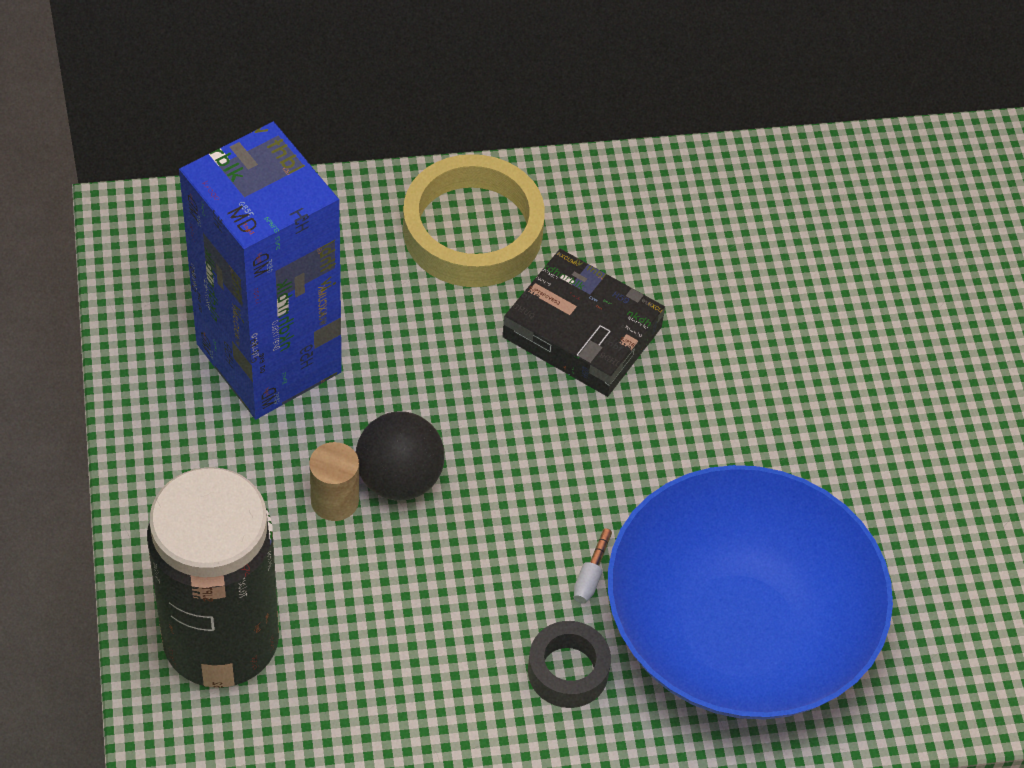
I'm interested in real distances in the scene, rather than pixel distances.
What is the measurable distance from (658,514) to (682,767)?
159 mm

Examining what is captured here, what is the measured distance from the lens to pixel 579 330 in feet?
5.237

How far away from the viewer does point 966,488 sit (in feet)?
5.165

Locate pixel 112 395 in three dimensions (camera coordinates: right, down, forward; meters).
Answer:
(-0.262, 0.008, 1.580)

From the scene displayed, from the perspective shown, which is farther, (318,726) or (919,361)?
(919,361)

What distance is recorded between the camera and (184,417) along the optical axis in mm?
1574

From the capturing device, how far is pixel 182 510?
1361mm

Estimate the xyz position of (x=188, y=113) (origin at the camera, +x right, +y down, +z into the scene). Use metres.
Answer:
(-0.259, -0.216, 1.926)

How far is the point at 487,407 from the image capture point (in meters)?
1.590

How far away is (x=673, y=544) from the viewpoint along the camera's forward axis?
1.517m

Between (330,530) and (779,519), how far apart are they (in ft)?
0.934

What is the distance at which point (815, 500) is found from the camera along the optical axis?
1509 millimetres

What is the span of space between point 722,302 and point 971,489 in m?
0.213

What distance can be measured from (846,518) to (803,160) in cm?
33.0

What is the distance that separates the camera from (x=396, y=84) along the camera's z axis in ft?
6.344

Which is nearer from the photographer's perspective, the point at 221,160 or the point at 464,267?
the point at 221,160

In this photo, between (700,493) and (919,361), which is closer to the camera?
(700,493)
